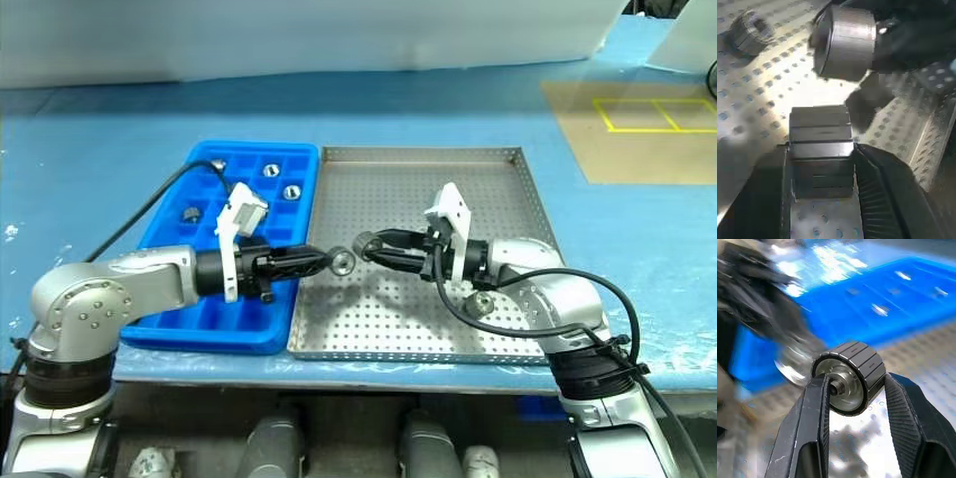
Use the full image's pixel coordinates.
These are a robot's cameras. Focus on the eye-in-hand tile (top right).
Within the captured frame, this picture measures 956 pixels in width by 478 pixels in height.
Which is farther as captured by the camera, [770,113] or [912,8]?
[770,113]

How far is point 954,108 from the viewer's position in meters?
0.401

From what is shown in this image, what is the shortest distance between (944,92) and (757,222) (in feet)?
1.317

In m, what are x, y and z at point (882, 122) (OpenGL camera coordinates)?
(0.048, -0.004, -0.354)

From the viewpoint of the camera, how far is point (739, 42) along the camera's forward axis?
0.277 m

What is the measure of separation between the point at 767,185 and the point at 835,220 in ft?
0.602

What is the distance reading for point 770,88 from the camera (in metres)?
0.287

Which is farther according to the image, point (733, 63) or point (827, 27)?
point (733, 63)

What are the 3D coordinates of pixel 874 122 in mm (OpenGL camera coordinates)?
(38, -4, -345)

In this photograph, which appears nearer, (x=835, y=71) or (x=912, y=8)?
(x=835, y=71)

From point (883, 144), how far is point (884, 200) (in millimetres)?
262

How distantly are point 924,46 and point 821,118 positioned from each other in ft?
0.359

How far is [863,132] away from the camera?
328 millimetres

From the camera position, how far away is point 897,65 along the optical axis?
202 millimetres

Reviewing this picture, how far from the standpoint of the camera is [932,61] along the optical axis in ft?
0.680

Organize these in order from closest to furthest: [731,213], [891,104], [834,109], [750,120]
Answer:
1. [731,213]
2. [834,109]
3. [750,120]
4. [891,104]

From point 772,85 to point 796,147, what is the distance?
194mm

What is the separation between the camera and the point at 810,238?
0.749 feet

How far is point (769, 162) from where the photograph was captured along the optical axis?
0.088m

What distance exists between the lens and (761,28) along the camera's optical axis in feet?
0.928

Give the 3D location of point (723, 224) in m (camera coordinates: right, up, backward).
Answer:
(-0.024, -0.023, -0.067)

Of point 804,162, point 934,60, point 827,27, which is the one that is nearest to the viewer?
point 804,162

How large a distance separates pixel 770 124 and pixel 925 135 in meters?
0.190
